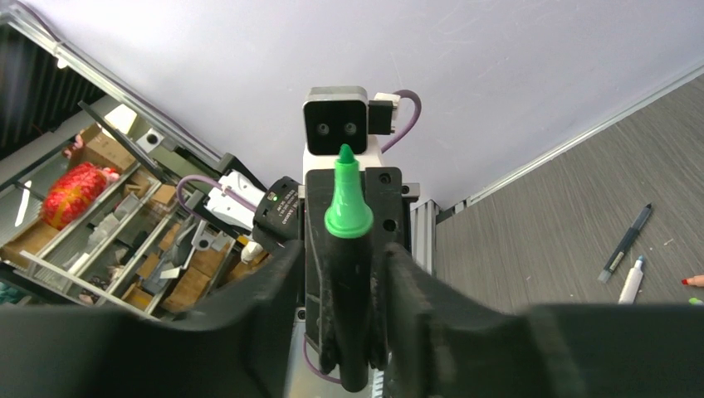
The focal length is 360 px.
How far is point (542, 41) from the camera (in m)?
0.59
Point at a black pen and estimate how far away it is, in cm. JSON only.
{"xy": [632, 234], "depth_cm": 43.8}
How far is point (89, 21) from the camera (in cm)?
70.7
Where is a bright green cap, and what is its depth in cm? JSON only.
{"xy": [348, 215], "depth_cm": 11.3}
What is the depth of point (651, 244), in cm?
41.9
